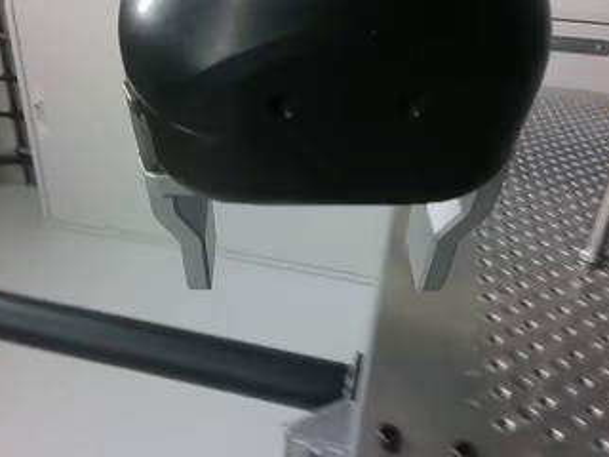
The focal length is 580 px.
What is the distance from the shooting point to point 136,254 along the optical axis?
1.57 metres

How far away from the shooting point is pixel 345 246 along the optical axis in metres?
1.49

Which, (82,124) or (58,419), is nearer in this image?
(58,419)

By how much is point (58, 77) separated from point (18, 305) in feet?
4.13

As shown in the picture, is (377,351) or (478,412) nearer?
(478,412)

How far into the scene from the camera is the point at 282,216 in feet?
4.88

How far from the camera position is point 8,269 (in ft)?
4.79

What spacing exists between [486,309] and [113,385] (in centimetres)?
98.8

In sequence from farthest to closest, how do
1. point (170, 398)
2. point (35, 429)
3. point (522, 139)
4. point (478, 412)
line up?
point (170, 398)
point (35, 429)
point (522, 139)
point (478, 412)

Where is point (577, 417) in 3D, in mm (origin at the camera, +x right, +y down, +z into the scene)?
(123, 86, 268)

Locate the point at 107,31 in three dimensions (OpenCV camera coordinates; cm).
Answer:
(-46.0, -46.0, 134.7)

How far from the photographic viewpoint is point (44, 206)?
164.8 centimetres

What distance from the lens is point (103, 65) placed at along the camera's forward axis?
1392 mm

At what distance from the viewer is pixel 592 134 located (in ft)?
2.07

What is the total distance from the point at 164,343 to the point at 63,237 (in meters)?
1.42

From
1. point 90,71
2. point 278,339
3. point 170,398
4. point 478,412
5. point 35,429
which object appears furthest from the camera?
point 90,71

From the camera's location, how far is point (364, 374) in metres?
0.28

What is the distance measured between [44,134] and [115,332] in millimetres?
1371

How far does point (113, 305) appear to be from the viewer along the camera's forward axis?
1361mm

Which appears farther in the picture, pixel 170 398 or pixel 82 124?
pixel 82 124

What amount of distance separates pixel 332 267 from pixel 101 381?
64.9 cm

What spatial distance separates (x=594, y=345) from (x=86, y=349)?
283 millimetres

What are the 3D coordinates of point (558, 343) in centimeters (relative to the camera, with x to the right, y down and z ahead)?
(13.4, 6.1, 31.4)
